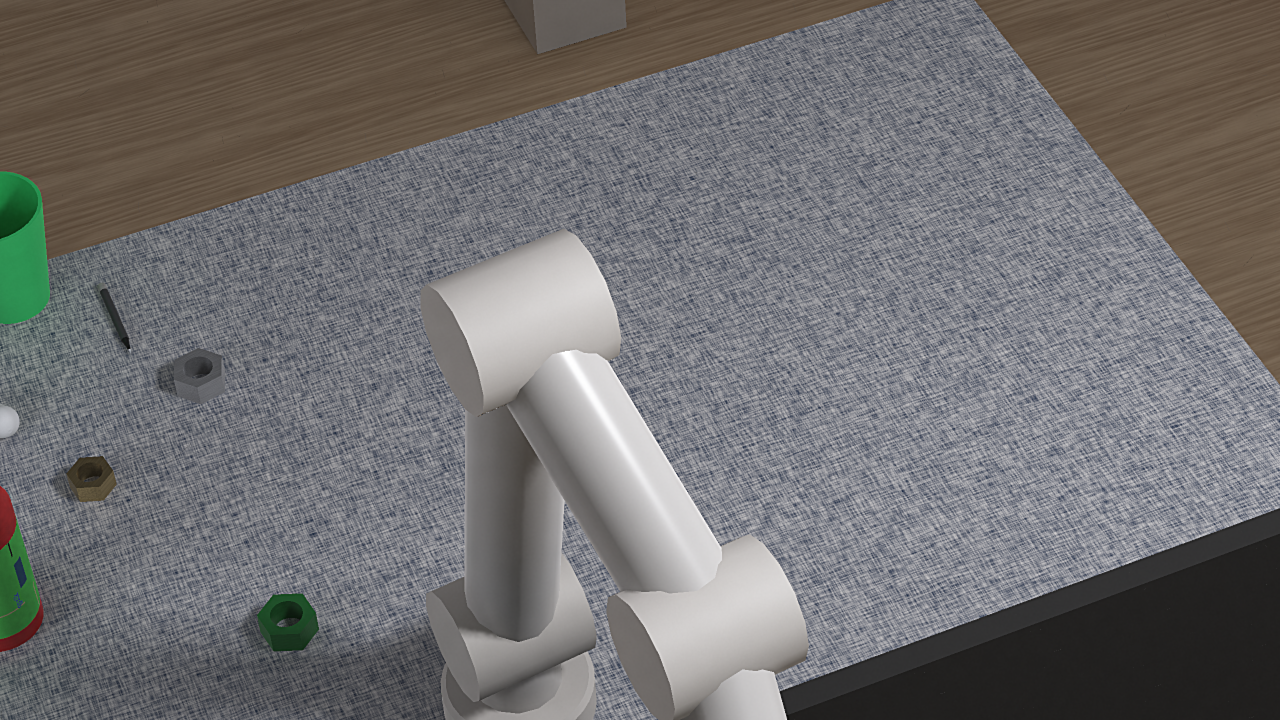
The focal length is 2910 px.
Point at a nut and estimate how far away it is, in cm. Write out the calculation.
Position in the image: (283, 611)
Edges: (259, 623), (317, 621)
Size in the image = √((317 - 259)² + (623 - 621)²) = 58 px
Actual size ≈ 4.3 cm
Depth = focal length × actual size / size in the image = 2910 × 4.3 / 58 = 215.7 cm
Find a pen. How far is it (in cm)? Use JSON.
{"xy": [114, 315], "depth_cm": 241.8}
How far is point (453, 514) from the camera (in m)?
2.264
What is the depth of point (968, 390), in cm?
233.2
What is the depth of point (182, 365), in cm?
235.7
